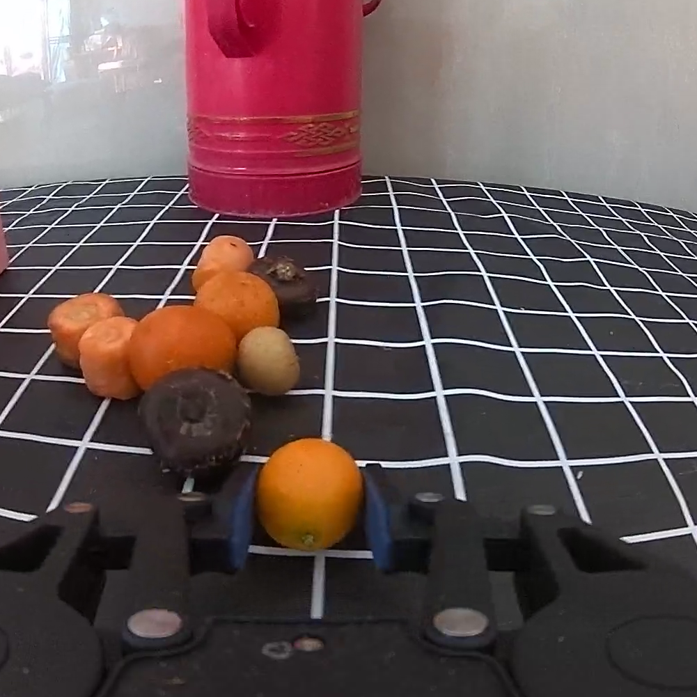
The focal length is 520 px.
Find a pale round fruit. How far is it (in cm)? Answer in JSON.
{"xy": [269, 361], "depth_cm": 19.5}
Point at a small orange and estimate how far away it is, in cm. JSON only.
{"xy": [310, 493], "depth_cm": 12.0}
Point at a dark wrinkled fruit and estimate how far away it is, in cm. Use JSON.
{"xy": [196, 414], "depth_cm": 16.3}
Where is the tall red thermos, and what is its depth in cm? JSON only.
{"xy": [278, 44], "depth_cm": 31.0}
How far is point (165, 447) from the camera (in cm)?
16.0
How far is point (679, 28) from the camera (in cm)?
37.2
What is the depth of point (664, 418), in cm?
19.2
